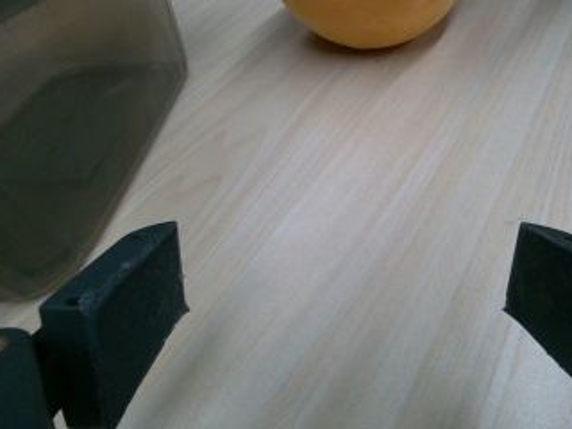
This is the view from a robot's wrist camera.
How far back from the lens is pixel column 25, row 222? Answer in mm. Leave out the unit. 163
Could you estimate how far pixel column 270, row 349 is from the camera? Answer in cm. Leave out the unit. 14.8
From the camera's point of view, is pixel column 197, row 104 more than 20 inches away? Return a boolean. False
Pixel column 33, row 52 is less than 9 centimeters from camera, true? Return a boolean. False
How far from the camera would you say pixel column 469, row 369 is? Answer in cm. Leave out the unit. 12.9
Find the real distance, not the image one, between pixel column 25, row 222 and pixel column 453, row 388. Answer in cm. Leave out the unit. 17.4
